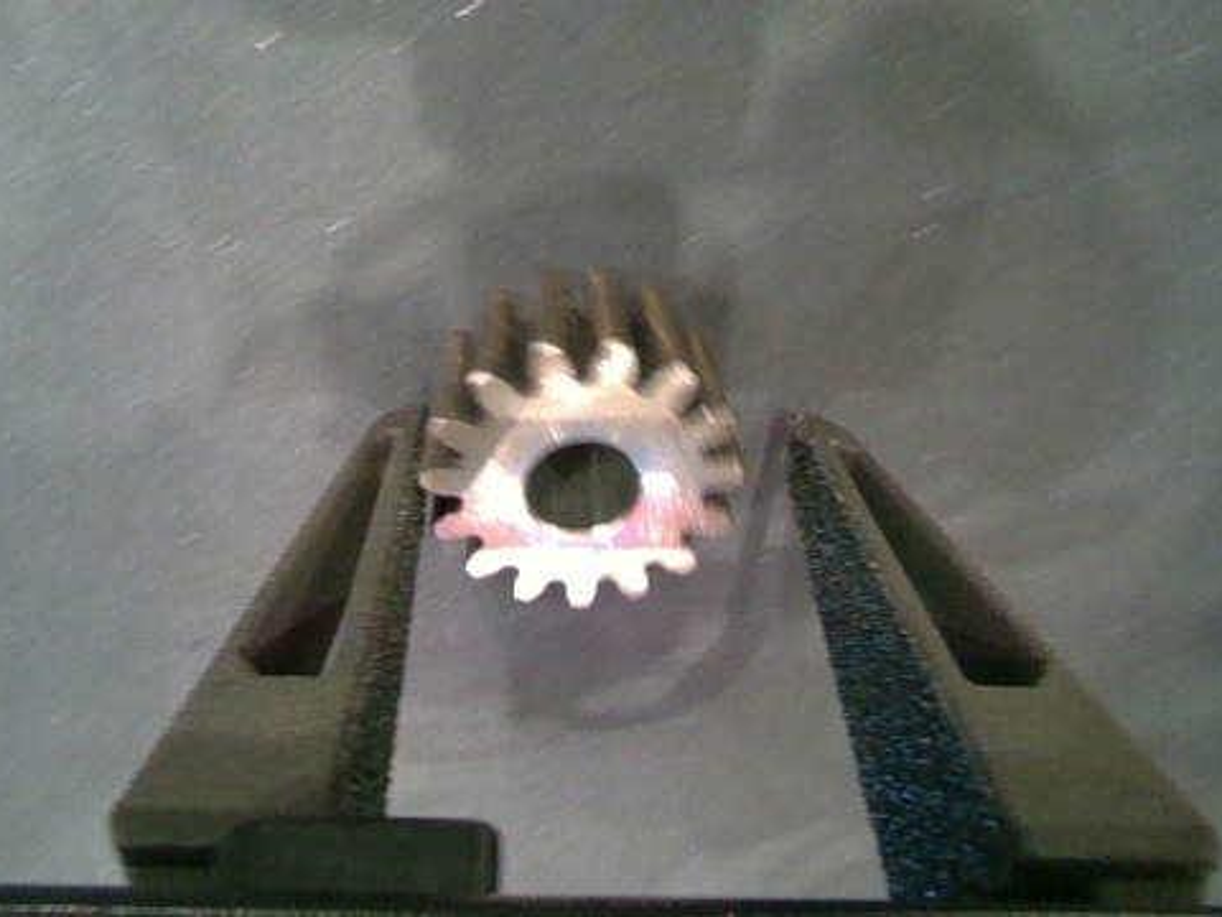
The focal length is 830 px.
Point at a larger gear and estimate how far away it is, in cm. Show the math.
Location: (599, 467)
Opposite edges: (436, 493), (717, 395)
Span in the image = √((717 - 436)² + (493 - 395)²) = 298 px
Real span ≈ 3.8 cm
Distance = focal length × real span / span in the image = 830 × 3.8 / 298 = 10.6 cm
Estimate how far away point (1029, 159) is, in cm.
10.9
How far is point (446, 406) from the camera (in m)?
0.11
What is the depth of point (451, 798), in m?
0.19
